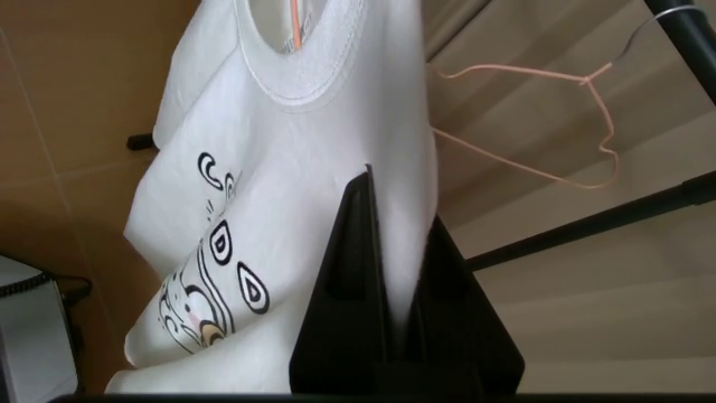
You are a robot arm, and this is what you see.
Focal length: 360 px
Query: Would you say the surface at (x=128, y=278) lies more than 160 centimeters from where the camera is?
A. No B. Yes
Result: A
